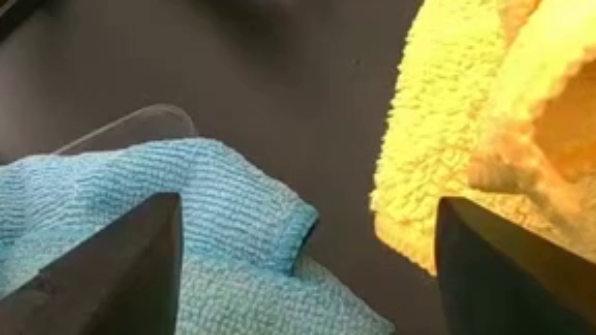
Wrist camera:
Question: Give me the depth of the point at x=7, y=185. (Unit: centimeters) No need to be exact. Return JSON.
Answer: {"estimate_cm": 18}

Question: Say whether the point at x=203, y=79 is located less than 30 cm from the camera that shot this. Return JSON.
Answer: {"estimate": false}

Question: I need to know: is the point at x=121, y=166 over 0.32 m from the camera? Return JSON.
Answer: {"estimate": false}

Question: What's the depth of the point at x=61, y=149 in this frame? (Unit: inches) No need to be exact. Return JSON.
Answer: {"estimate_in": 19}

